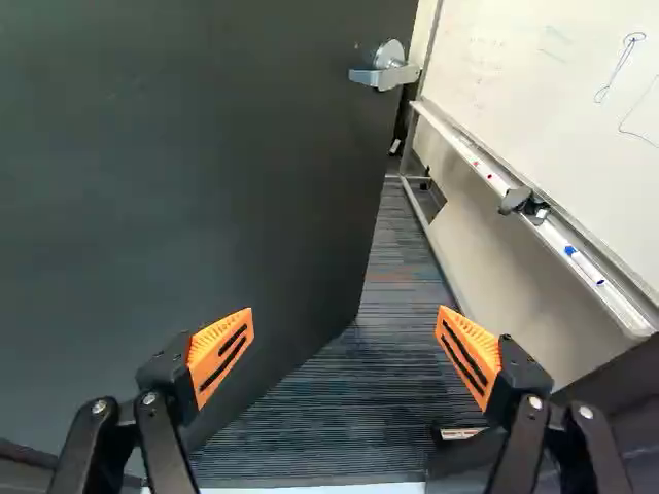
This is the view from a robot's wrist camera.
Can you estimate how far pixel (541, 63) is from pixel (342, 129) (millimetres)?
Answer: 732
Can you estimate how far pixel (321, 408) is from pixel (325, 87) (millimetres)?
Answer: 1017
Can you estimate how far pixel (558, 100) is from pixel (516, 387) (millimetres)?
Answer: 950
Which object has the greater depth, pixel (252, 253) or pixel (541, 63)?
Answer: pixel (541, 63)
